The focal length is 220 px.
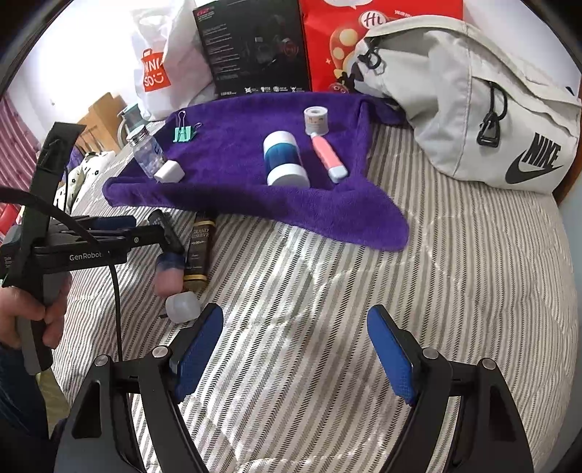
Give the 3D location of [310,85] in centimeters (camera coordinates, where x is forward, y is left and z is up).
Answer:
(31.3, -2.5, 27.9)

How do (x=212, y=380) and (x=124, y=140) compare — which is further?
(x=124, y=140)

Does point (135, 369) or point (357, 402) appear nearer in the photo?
point (135, 369)

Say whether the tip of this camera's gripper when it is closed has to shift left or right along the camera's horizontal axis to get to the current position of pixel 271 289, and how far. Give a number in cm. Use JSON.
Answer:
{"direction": "left", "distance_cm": 2.0}

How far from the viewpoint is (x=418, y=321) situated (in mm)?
139

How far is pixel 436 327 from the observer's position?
0.439 feet

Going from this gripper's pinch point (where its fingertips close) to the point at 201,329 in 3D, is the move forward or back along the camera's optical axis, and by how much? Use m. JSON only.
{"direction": "back", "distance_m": 0.043}

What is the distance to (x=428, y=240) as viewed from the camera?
171 millimetres

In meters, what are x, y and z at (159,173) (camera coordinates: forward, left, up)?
(0.229, 0.168, 0.091)

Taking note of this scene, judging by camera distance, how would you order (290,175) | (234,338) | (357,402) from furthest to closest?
1. (290,175)
2. (234,338)
3. (357,402)

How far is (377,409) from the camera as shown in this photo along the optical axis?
113mm

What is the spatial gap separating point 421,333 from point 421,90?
228 mm

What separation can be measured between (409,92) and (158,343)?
33.8 cm

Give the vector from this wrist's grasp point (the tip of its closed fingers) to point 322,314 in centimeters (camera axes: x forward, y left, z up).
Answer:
(2.5, -1.8, -1.1)

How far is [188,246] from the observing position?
0.190 meters

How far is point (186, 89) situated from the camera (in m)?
0.340

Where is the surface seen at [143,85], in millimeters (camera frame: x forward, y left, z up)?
(310, 340, 361)

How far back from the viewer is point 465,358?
0.382 feet

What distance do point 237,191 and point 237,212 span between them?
3.0cm

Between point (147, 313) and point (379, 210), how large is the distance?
222 mm

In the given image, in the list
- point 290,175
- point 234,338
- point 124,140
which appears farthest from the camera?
point 124,140

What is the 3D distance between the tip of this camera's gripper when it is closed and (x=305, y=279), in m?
0.042

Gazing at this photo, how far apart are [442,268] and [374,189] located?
87mm

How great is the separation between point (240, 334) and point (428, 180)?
235 mm

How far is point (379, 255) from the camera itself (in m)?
0.170

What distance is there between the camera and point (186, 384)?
63mm
